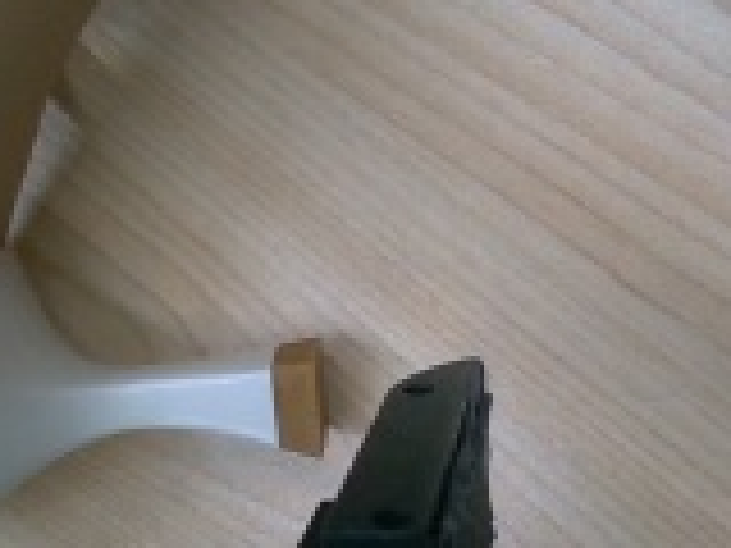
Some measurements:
How far back from the lens is point [431, 43]? Reply in plain English.
Seen from the camera, point [431, 43] lies at a depth of 16.6 cm.
How far back from the lens is point [349, 184]? Reply in plain English.
Seen from the camera, point [349, 184] lies at a depth of 16.9 cm.
How far back from the lens is point [660, 385]? Reply in plain English.
Seen from the camera, point [660, 385] lies at a depth of 15.3 cm.
How far back from the lens is point [701, 468]? Reply in plain English.
Seen from the camera, point [701, 468] lies at a depth of 15.1 cm.
How far back from the lens is point [166, 152]? Reply in plain English.
Seen from the camera, point [166, 152] lies at a depth of 17.7 cm.
How far back from the lens is point [6, 29]? Reply in plain English.
Seen from the camera, point [6, 29] lies at a depth of 13.4 cm.
